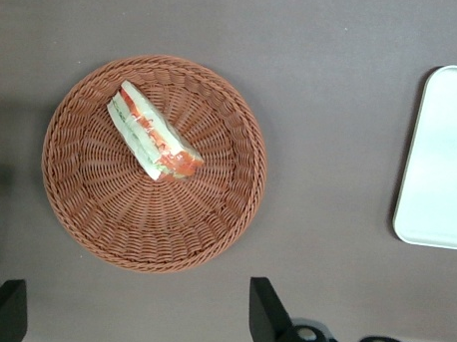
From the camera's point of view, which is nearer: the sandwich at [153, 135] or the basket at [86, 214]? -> sandwich
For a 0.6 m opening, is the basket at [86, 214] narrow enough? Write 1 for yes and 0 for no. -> 1
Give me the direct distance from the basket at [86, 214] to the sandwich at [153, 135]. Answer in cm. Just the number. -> 18.3
